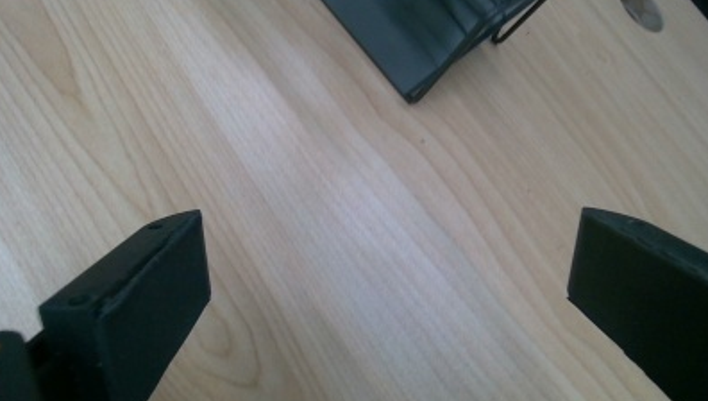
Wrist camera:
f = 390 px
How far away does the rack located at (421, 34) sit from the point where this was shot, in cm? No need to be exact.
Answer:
It's about 20 cm away.
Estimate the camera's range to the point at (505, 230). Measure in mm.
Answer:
Looks like 189 mm.
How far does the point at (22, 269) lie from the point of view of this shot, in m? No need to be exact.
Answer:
0.12 m, roughly.
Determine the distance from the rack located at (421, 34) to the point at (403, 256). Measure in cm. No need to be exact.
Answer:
Approximately 12 cm.
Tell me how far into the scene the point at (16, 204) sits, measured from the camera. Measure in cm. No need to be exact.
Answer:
The camera is 12 cm from the point at (16, 204).
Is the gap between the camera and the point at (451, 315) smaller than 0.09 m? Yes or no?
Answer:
No.
